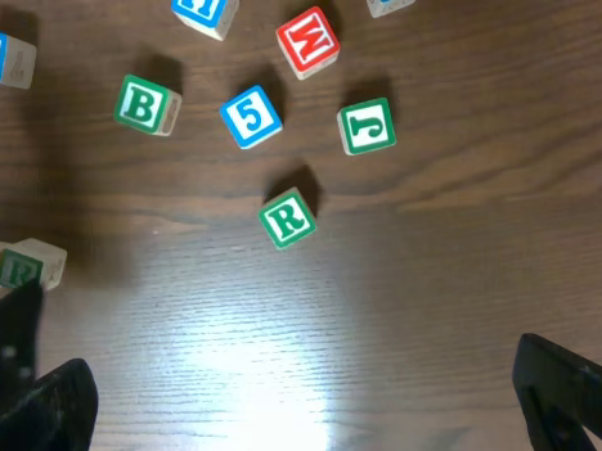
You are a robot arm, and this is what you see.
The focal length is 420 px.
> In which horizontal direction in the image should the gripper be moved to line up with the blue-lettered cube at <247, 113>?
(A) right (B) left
B
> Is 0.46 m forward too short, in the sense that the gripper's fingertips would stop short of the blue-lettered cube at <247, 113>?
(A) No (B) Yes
A
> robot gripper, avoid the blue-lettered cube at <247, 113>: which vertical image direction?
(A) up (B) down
B
